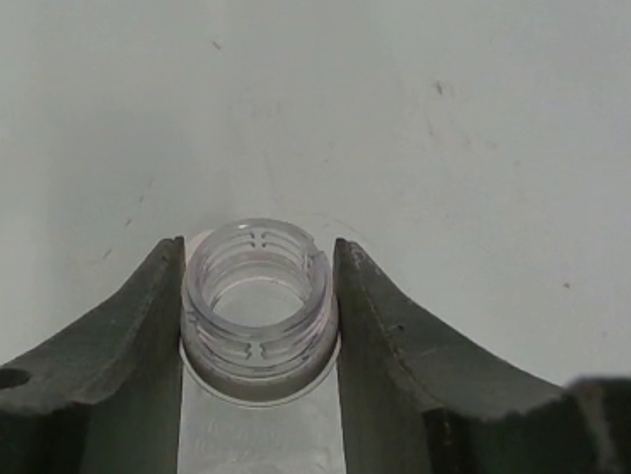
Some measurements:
- I'm trying to figure out if pixel x=234, y=270 or pixel x=585, y=340 is closer to the camera. Which?
- Pixel x=234, y=270.
- From the camera's point of view, which is nearer: pixel x=505, y=217 or pixel x=241, y=19?
- Pixel x=505, y=217.
- what is distance of pixel x=294, y=147 to the camera
- Approximately 368 mm.
- What's the distance to pixel x=498, y=266 from the camera position?
- Approximately 340 mm.
- distance camera pixel x=237, y=171
- Approximately 363 mm.
